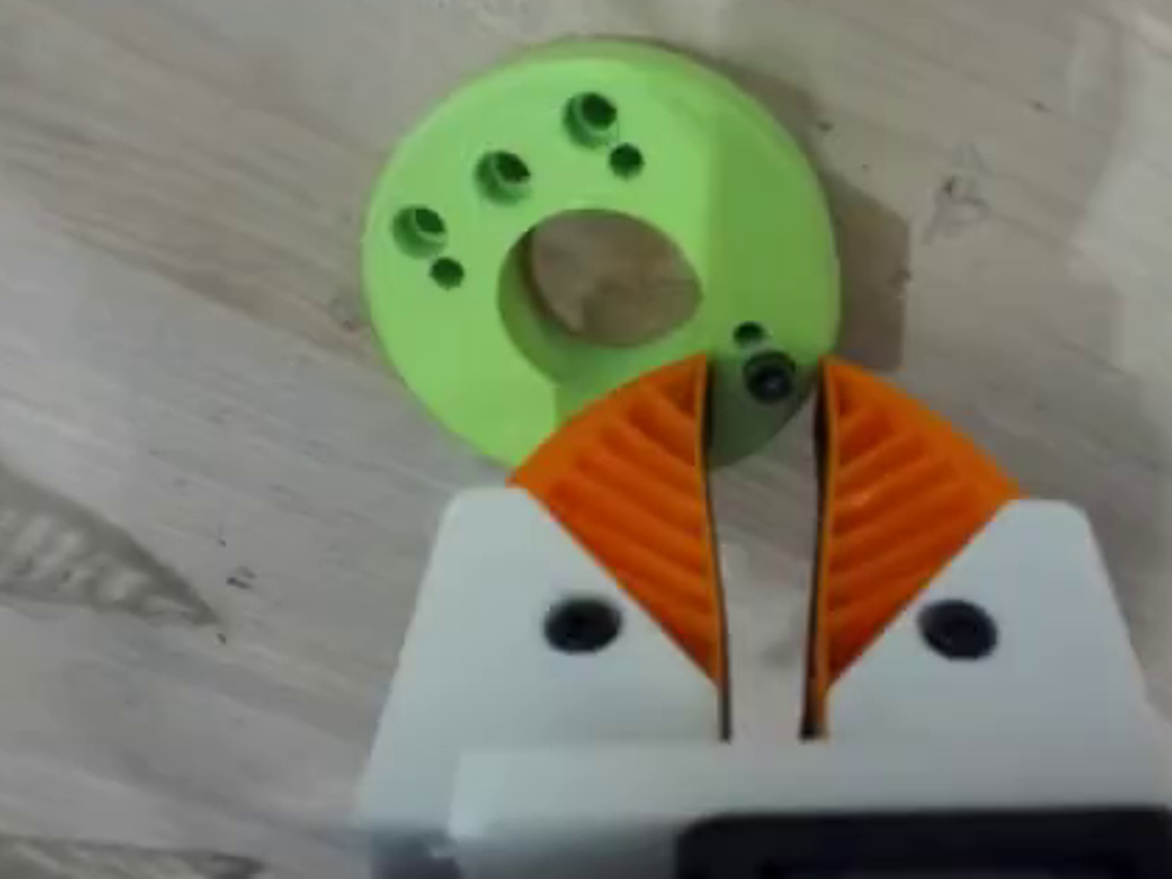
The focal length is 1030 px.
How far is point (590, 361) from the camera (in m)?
0.207
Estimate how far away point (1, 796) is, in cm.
28.3
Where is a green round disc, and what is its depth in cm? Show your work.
Location: (601, 126)
Edges: (364, 252), (832, 252)
Apparent size = 832 - 364 = 468 px
Actual size ~ 9.0 cm
Distance from the camera = focal length * actual size / apparent size = 1030 * 9.0 / 468 = 19.8 cm
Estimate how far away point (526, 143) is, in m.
0.195
